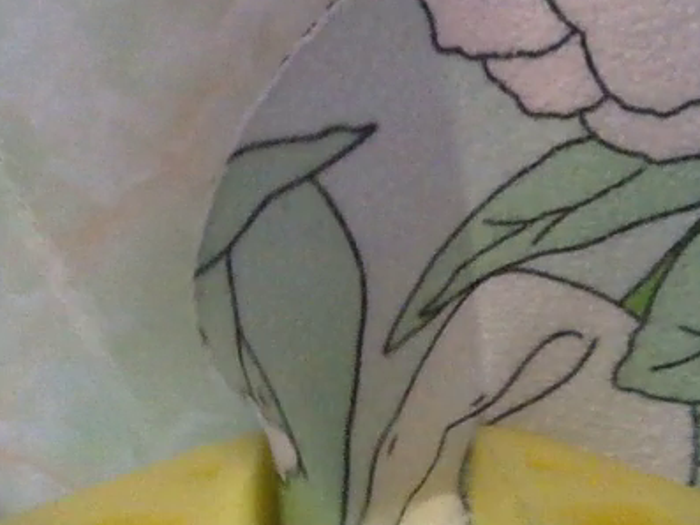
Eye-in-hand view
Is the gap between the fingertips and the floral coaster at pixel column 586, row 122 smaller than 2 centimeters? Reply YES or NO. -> NO
